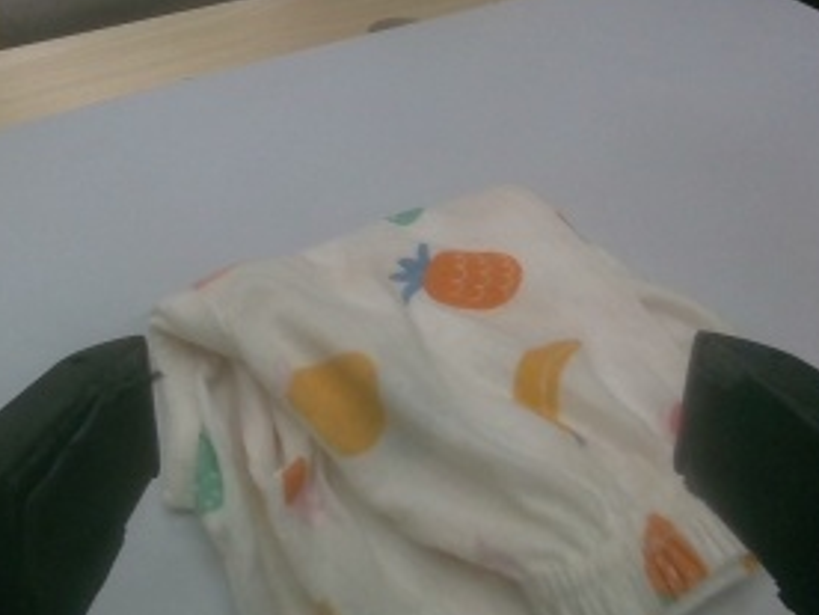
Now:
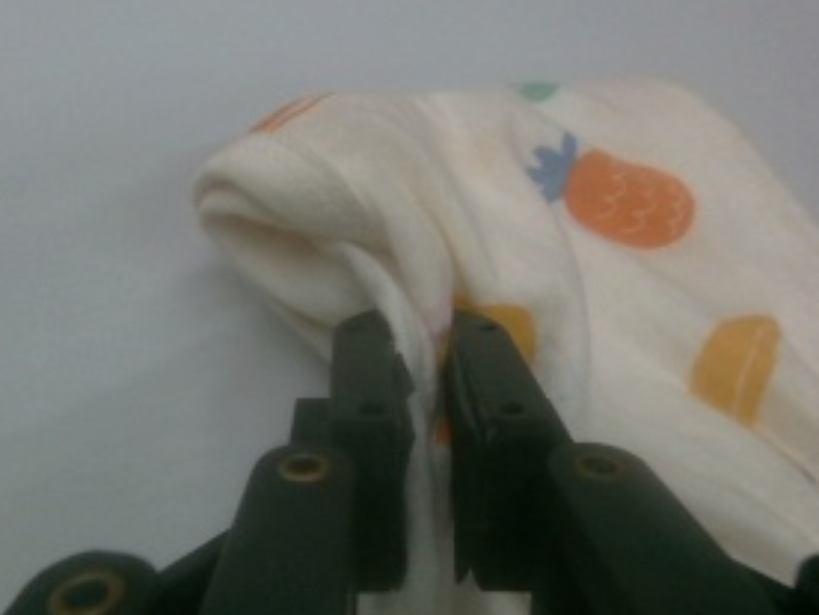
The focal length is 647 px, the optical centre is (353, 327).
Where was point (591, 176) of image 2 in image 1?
[446, 267]
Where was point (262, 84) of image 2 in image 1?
[223, 242]
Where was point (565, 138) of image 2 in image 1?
[420, 247]
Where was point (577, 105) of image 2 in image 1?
[438, 220]
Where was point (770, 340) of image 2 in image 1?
[565, 356]
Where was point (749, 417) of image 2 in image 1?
[553, 409]
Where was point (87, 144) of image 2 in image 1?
[111, 303]
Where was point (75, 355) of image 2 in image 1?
hidden
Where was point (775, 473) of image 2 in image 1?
[560, 440]
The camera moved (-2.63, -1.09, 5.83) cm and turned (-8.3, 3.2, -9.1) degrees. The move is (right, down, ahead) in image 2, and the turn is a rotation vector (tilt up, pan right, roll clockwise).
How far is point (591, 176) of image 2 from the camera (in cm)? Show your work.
Same point in image 1: (446, 267)
Lens distortion: small
Without the rotation = (446, 267) rotated by (8.3, -3.2, 9.1) degrees = (427, 185)
Parallax in x = 427 - 591 = -164 px
Pixels from centre = 427 - 353 = 74 px
Depth = (focal length * move right - pixels from centre * move ahead) / parallax = (647 * (-2.63) - 74 * 5.83) / (-164) = (-1701.61 - 431.42) / (-164) = -2133.03 / (-164) = 13.0 cm
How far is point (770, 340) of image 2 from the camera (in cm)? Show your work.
Same point in image 1: (565, 356)
Lens distortion: small
Without the rotation = (565, 356) rotated by (8.3, -3.2, 9.1) degrees = (526, 293)
Parallax in x = 526 - 770 = -244 px
Pixels from centre = 526 - 353 = 173 px
Depth = (focal length * move right - pixels from centre * move ahead) / parallax = (647 * (-2.63) - 173 * 5.83) / (-244) = (-1701.61 - 1008.59) / (-244) = -2710.2 / (-244) = 11.1 cm
